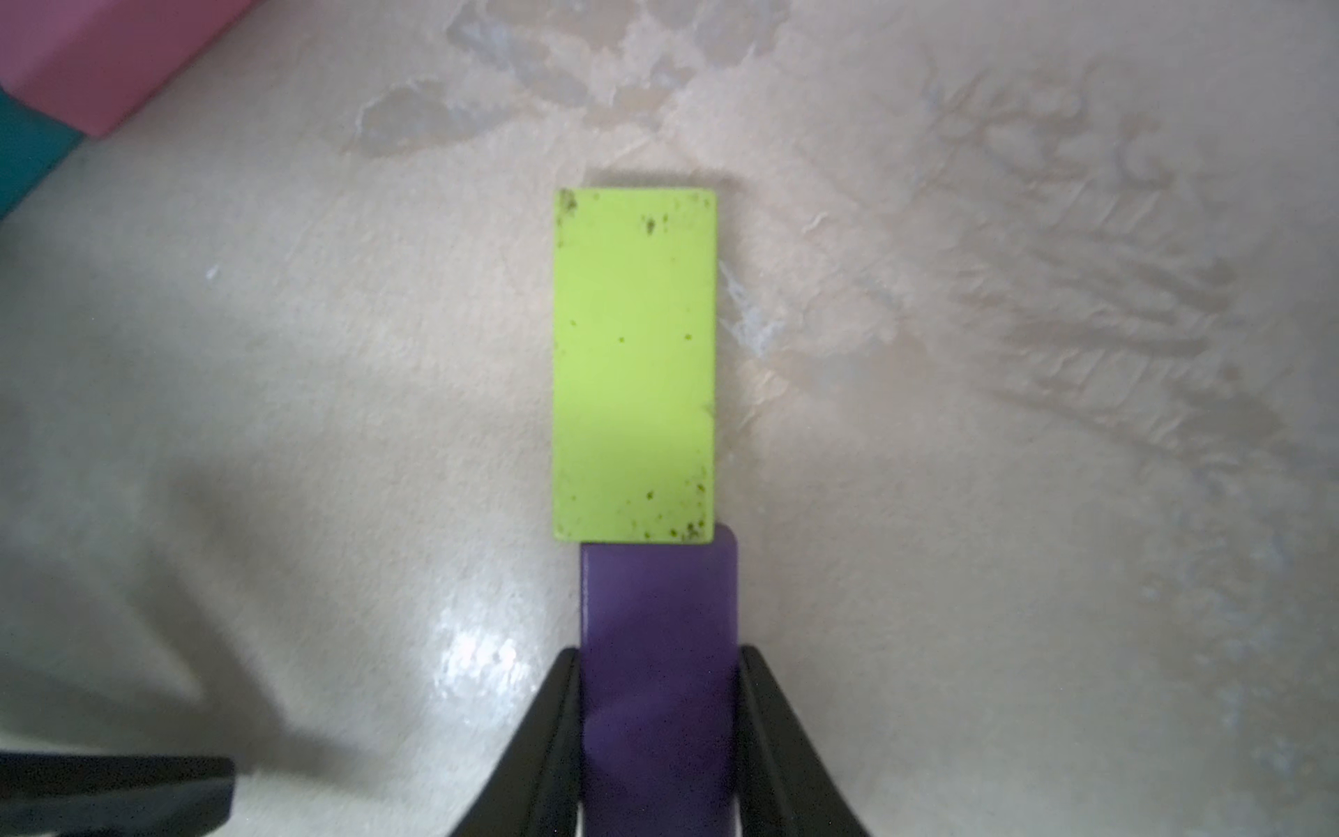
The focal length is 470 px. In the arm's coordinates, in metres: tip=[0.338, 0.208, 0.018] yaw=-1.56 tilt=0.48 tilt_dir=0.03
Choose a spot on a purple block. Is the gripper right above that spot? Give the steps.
Purple block: pixel (660, 602)
Going straight down, the gripper lands at: (664, 683)
Gap right in the picture ≈ -0.001 m
Gap up in the picture ≈ 0.018 m
Picture right, in the arm's axes = (cos(yaw), sin(yaw)) = (cos(-1.56), sin(-1.56)) = (0.011, -1.000)
Picture up, in the arm's axes = (-sin(yaw), cos(yaw)) = (1.000, 0.011)
Move = gap right · picture right + gap up · picture up = -0.001 · (0.011, -1.000) + 0.018 · (1.000, 0.011) = (0.018, 0.001) m
Goal = tip + move = (0.338, 0.208) + (0.018, 0.001) = (0.356, 0.209) m
Length of the move = √(0.018² + 0.001²) = 0.018 m
Lined up (within 0.02 m)? 0.018 < 0.02, so yes
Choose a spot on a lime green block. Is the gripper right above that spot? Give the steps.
Lime green block: pixel (632, 364)
Going straight down, the gripper lands at: (664, 683)
Gap right in the picture ≈ -0.006 m
Gap up in the picture ≈ 0.059 m
Picture right, in the arm's axes = (cos(yaw), sin(yaw)) = (cos(-1.56), sin(-1.56)) = (0.011, -1.000)
Picture up, in the arm's axes = (-sin(yaw), cos(yaw)) = (1.000, 0.011)
Move = gap right · picture right + gap up · picture up = -0.006 · (0.011, -1.000) + 0.059 · (1.000, 0.011) = (0.059, 0.007) m
Goal = tip + move = (0.338, 0.208) + (0.059, 0.007) = (0.397, 0.215) m
Length of the move = √(0.059² + 0.007²) = 0.059 m
Lined up (within 0.02 m)? 0.059 ≥ 0.02, so no
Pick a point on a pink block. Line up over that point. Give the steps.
Pink block: pixel (110, 58)
Going straight down, the gripper lands at: (664, 683)
Gap right in the picture ≈ -0.110 m
Gap up in the picture ≈ 0.115 m
Picture right, in the arm's axes = (cos(yaw), sin(yaw)) = (cos(-1.56), sin(-1.56)) = (0.011, -1.000)
Picture up, in the arm's axes = (-sin(yaw), cos(yaw)) = (1.000, 0.011)
Move = gap right · picture right + gap up · picture up = -0.110 · (0.011, -1.000) + 0.115 · (1.000, 0.011) = (0.114, 0.111) m
Goal = tip + move = (0.338, 0.208) + (0.114, 0.111) = (0.452, 0.319) m
Length of the move = √(0.114² + 0.111²) = 0.159 m
Lined up to begin with (within 0.02 m)? 0.159 ≥ 0.02, so no
